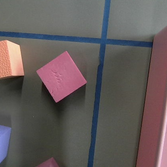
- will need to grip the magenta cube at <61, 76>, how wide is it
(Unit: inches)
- 2.3 inches
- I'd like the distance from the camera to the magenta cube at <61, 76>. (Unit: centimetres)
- 29.7 centimetres
